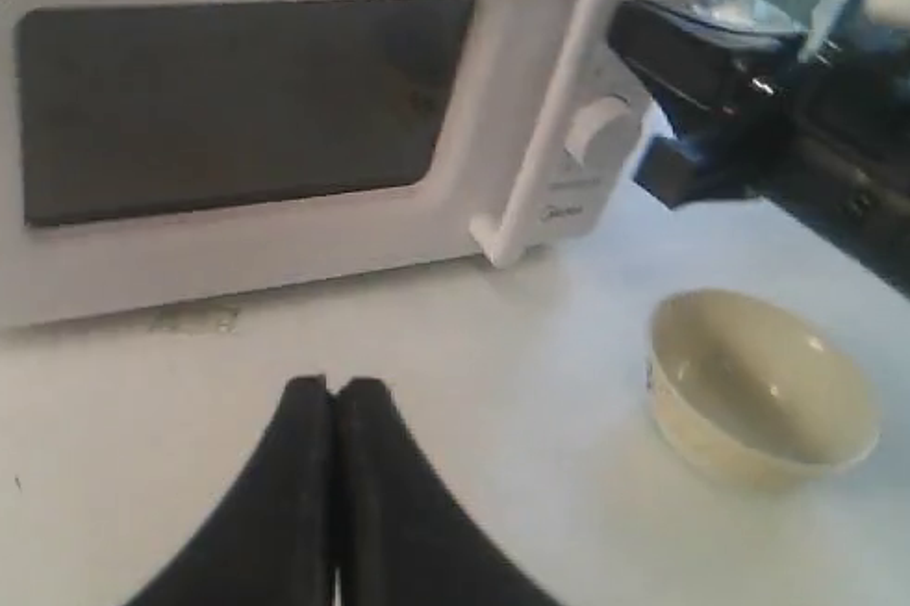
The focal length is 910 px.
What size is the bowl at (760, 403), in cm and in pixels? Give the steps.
Real size ≈ 11.2 cm
Opposite edges: (649, 389), (872, 389)
Apparent size = 872 - 649 = 223 px
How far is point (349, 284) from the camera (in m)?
0.59
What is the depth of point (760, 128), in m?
0.34
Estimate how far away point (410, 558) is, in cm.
7.6
